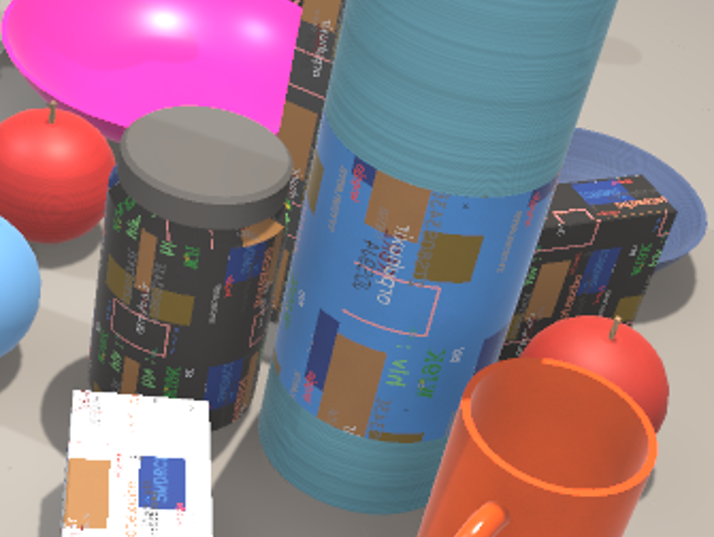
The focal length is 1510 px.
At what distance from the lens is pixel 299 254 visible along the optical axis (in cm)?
56.4

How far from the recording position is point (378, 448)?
22.72 inches

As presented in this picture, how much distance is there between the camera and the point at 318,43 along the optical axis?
0.602 metres

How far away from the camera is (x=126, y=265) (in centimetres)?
56.4

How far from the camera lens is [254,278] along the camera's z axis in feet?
1.868

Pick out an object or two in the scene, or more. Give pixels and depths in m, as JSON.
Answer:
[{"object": "mug", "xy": [525, 518], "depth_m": 0.494}]

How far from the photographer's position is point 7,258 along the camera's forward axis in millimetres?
589

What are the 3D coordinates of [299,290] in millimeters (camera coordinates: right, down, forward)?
(-22, 8, 566)

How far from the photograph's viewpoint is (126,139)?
560 millimetres

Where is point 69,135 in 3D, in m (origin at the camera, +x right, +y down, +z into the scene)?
(-0.128, -0.059, 0.670)

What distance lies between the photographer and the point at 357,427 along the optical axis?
57.2 centimetres
